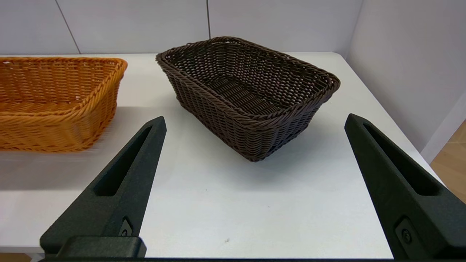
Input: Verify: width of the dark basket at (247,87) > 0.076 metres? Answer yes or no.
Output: Yes
